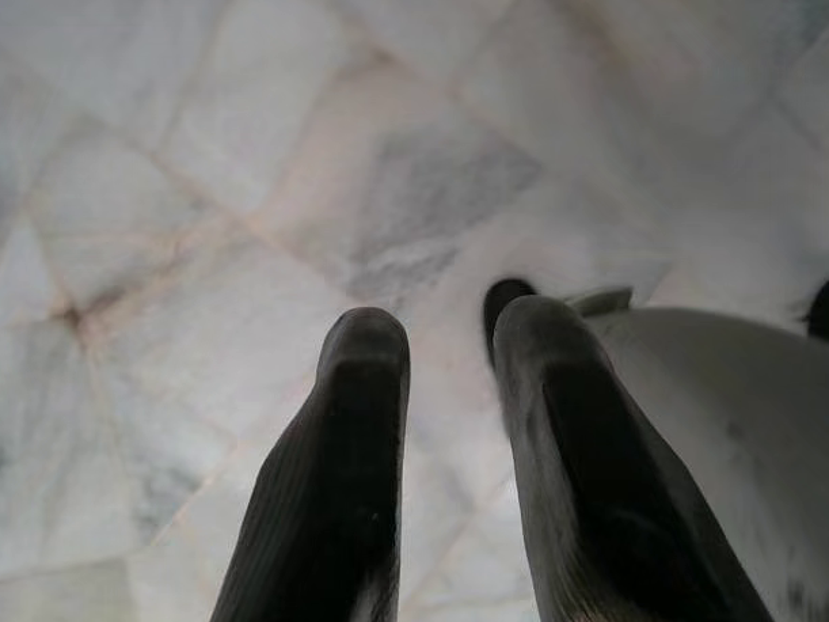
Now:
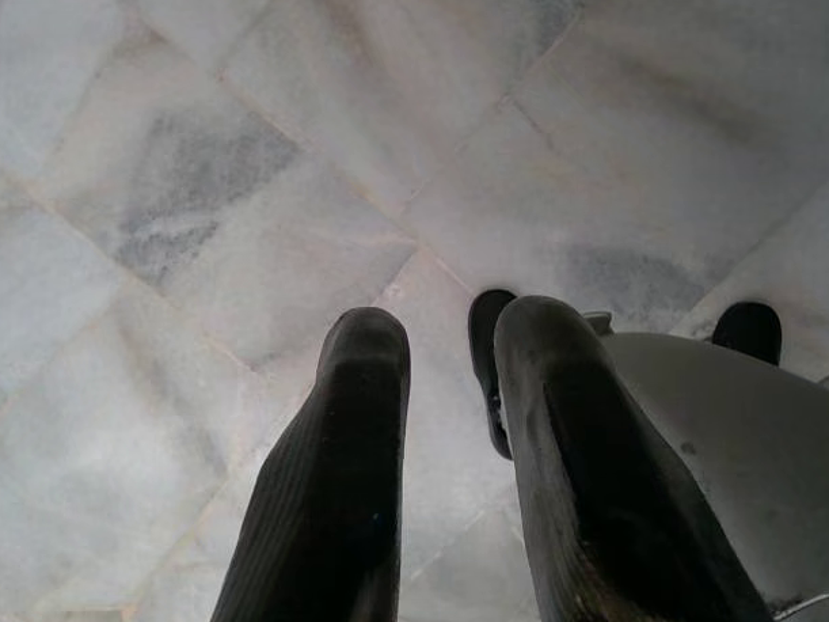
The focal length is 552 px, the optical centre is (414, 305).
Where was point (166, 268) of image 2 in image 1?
[402, 299]
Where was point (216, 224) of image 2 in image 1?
[455, 250]
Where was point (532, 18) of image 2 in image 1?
[796, 9]
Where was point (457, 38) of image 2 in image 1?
[712, 38]
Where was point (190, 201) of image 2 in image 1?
[427, 228]
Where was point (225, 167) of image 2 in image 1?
[464, 190]
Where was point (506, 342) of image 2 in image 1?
on the gripper
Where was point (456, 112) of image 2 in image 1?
[712, 117]
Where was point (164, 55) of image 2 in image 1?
[389, 74]
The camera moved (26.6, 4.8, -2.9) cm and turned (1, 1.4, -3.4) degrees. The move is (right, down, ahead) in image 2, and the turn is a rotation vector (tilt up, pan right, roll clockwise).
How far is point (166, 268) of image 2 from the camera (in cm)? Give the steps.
Match in image 1: (402, 299)
Lens distortion: small
Without the rotation = (402, 299) rotated by (-1, -1.4, 3.4) degrees = (389, 308)
Parallax in x = 389 - 166 = 223 px
Pixels from centre = 389 - 414 = -25 px
Depth = (focal length * move right - pixels from centre * move ahead) / parallax = (552 * 26.6 - (-25) * (-2.9)) / 223 = (14683.2 - 72.5) / 223 = 14610.7 / 223 = 65.5 cm
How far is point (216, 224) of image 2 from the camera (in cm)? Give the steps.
Match in image 1: (455, 250)
Lens distortion: small
Without the rotation = (455, 250) rotated by (-1, -1.4, 3.4) degrees = (444, 262)
Parallax in x = 444 - 216 = 228 px
Pixels from centre = 444 - 414 = 30 px
Depth = (focal length * move right - pixels from centre * move ahead) / parallax = (552 * 26.6 - 30 * (-2.9)) / 228 = (14683.2 - (-87)) / 228 = 14770.2 / 228 = 64.8 cm
